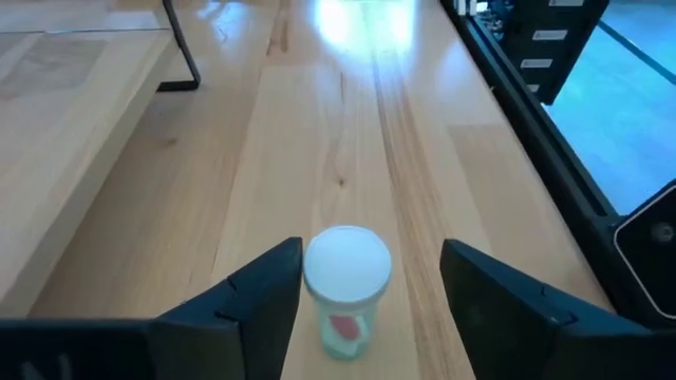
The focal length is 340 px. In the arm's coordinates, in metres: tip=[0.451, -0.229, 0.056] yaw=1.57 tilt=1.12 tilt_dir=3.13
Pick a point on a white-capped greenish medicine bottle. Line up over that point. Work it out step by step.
White-capped greenish medicine bottle: pixel (349, 260)
Where the gripper would land: (372, 252)
Error right in the image ≈ -0.007 m
Error up in the image ≈ -0.005 m
Image right, in the arm's axes = (cos(yaw), sin(yaw)) = (cos(1.57), sin(1.57)) = (0.001, 1.000)
Image up, in the arm's axes = (-sin(yaw), cos(yaw)) = (-1.000, 0.001)
Move = error right × image right + error up × image up = -0.007 × (0.001, 1.000) + (-0.005) × (-1.000, 0.001) = (0.005, -0.007) m
New position = tip + move = (0.451, -0.229) + (0.005, -0.007) = (0.456, -0.236) m
Distance to move = √(0.005² + (-0.007)²) = 0.009 m
Lined up to begin with (within 0.02 m)? 0.009 < 0.02, so yes
